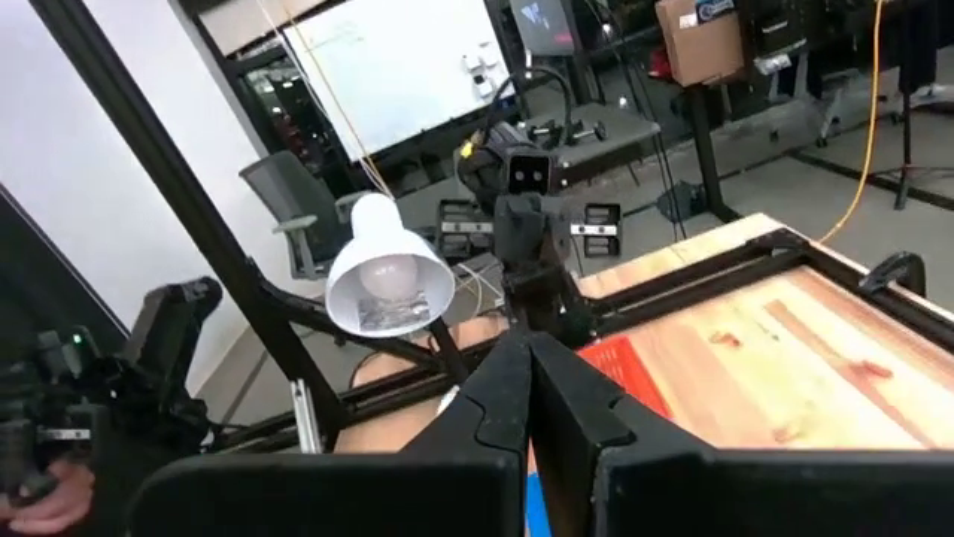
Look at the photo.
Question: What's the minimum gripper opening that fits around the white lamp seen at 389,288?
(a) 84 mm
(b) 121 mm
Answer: b

